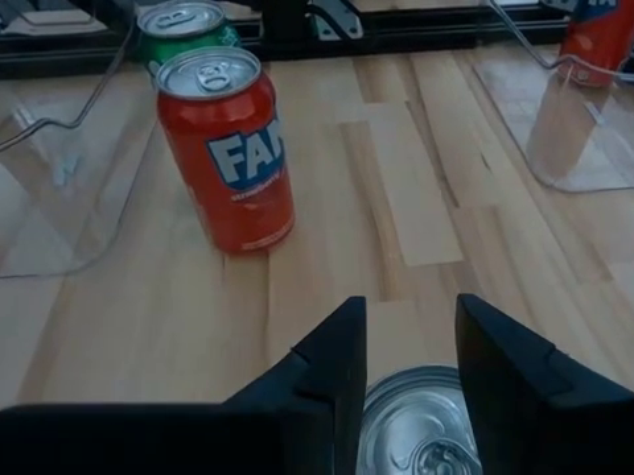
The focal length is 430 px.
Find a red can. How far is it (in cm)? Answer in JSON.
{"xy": [217, 112], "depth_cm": 21.6}
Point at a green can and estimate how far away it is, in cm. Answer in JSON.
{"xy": [181, 25], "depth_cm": 26.5}
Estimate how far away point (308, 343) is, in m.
0.076
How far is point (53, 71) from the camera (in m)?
0.475
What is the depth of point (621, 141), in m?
0.384
